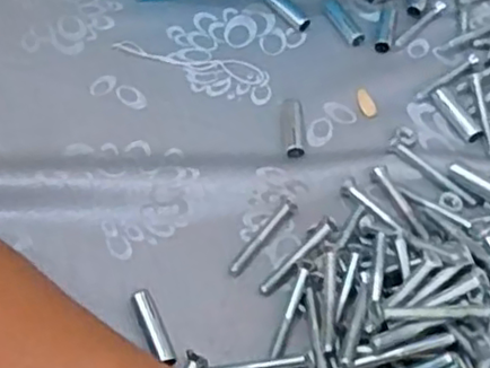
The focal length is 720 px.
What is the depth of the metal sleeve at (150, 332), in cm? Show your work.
Edge pixels: (138, 290), (170, 366)
Physical size ≈ 4.1 cm
Size in pixels = sqrt((170 - 138)^2 + (366 - 290)^2) = 82 px
Distance from the camera = focal length * physical size / size in pixels = 720 * 4.1 / 82 = 36.0 cm
